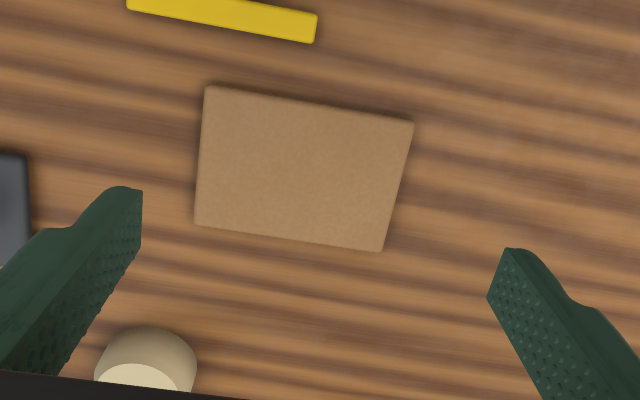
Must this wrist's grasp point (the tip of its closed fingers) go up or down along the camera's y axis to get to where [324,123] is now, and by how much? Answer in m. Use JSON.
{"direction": "up", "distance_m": 0.093}

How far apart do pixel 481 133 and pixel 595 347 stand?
44.3cm

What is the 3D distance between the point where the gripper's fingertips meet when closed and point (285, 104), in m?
0.362

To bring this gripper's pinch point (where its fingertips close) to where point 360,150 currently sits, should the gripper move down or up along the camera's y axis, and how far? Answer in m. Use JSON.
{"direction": "up", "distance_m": 0.067}

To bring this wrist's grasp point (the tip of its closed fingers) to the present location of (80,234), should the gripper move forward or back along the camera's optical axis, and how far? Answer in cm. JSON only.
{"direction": "back", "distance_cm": 3.9}

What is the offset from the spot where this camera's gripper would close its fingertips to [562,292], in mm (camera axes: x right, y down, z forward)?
(64, 10, -20)

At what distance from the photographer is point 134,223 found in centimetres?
13.9

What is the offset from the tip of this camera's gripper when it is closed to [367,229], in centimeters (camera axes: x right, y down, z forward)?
(5.2, 1.9, 40.1)

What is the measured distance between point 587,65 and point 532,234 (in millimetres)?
196

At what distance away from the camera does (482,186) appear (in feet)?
1.807

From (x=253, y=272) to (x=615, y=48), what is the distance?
45.9 centimetres

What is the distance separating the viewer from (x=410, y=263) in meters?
0.589

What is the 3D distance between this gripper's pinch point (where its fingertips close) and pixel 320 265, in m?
0.441

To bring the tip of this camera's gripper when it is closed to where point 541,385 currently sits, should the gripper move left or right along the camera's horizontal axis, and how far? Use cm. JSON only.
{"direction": "right", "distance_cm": 5.4}

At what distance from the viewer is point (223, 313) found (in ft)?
2.014

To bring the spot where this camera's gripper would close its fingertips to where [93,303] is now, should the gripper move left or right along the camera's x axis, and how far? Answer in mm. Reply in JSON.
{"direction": "left", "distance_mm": 55}

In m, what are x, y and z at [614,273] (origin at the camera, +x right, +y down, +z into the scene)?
(0.362, 0.090, 0.600)

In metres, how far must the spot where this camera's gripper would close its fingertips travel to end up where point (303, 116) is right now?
0.362

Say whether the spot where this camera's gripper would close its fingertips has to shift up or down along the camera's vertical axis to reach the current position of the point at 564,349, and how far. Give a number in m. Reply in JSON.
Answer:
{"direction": "down", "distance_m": 0.021}

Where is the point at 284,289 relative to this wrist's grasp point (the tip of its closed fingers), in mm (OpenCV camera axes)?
(-45, 96, 449)
